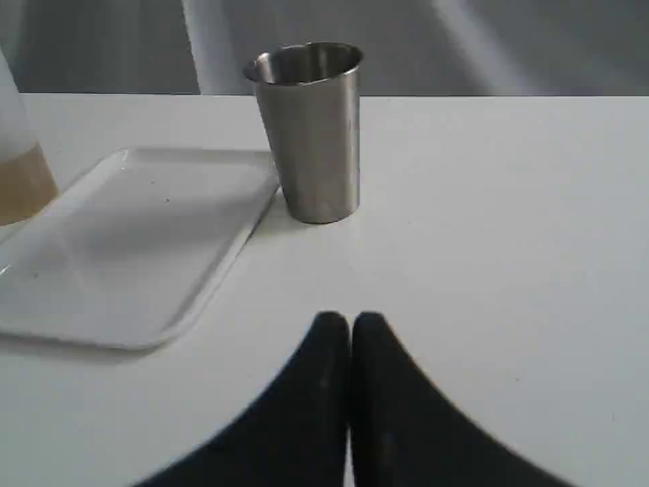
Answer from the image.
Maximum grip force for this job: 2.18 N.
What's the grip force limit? The grip force limit is 2.18 N.
Who's closer to the camera, the spot at pixel (357,233) or the spot at pixel (203,316)? Reply in plain English. Comparing the spot at pixel (357,233) with the spot at pixel (203,316), the nearer to the camera is the spot at pixel (203,316).
I want to know how far the steel cup at (309,132) is from the camera. Reply in plain English. From where the picture was taken, the steel cup at (309,132) is about 43.7 cm away.
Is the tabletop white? Yes, the tabletop is white.
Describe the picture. A shiny metal cup stands beside a shallow white tray on a white table, with a white and tan object partly visible at the left edge and dark gripper fingers at the bottom.
How far off is the steel cup at (309,132) from the white tray at (107,243)? Reply in plain English. The actual distance between the white tray at (107,243) and the steel cup at (309,132) is close to 18.9 cm.
Which is the closer of the two, the spot at pixel (330,251) or the spot at pixel (148,114)? Reply in plain English. The nearer to the camera, of the spot at pixel (330,251) and the spot at pixel (148,114), is the spot at pixel (330,251).
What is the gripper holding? The gripper isn't holding anything.
